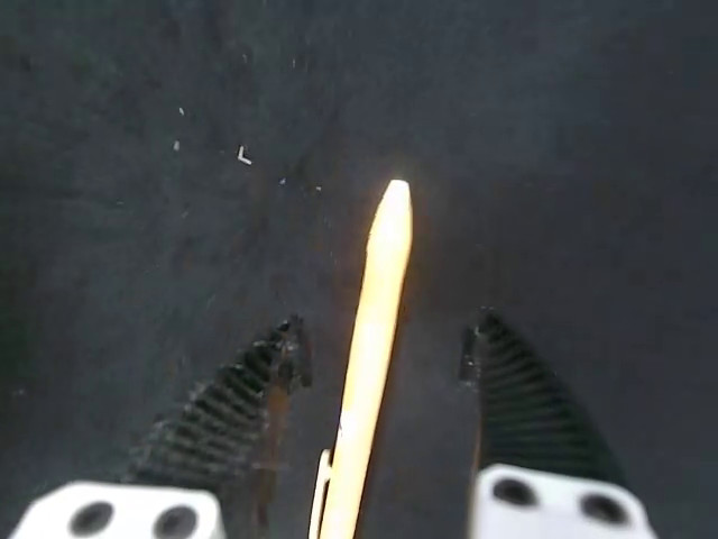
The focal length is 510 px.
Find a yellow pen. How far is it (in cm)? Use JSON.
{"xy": [381, 258], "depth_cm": 13.9}
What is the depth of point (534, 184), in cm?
13.9
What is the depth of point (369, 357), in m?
0.146
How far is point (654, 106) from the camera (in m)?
0.134
